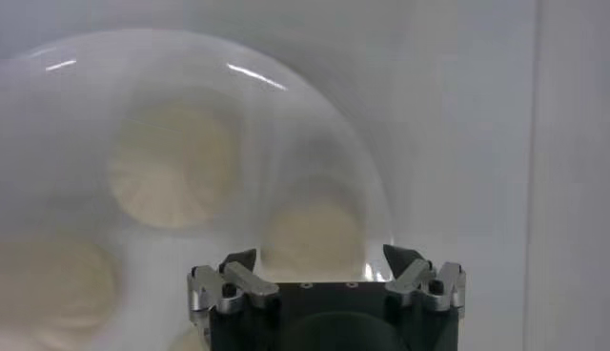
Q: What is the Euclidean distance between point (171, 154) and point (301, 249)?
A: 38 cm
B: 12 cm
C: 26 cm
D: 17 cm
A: B
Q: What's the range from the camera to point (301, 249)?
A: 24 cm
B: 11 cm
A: A
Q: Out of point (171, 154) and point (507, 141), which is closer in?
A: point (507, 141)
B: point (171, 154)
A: B
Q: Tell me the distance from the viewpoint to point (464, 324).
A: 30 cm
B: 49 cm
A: A
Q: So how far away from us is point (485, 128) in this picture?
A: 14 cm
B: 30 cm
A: B
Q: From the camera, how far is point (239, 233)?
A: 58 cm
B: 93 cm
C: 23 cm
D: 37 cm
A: C
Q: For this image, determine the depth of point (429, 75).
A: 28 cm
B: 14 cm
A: A
